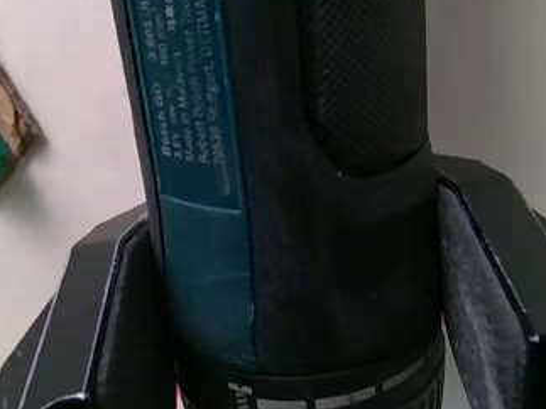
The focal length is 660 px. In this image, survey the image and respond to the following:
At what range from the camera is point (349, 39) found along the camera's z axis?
66 mm

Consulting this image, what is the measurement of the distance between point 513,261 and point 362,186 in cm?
1.7

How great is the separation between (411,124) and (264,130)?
0.67 inches

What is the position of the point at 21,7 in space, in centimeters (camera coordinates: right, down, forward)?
(-5.0, -3.9, 12.6)

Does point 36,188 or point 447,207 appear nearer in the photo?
point 447,207

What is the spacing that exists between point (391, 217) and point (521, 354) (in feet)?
0.063

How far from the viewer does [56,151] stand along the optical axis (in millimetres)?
134

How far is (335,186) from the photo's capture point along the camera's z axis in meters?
0.070

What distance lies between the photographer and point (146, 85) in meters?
0.072

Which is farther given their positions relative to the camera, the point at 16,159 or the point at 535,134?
the point at 16,159

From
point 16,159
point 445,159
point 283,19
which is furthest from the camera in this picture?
point 16,159

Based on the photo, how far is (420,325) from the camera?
0.267 feet

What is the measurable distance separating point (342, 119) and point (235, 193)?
1.4cm

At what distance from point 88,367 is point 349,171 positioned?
1.30 inches

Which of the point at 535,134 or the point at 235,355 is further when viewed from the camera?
the point at 535,134

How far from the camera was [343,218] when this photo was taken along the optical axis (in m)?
0.072

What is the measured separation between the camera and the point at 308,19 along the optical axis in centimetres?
6.4

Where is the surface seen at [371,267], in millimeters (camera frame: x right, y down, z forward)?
(11, 7, 75)

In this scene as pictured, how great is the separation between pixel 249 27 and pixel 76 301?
0.117ft

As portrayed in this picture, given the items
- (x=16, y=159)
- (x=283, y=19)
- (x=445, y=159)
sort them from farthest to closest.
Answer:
(x=16, y=159), (x=445, y=159), (x=283, y=19)

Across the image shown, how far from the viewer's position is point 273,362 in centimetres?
7.7

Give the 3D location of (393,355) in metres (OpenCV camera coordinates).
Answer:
(0.014, 0.018, 0.079)

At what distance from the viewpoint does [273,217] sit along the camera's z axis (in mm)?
71
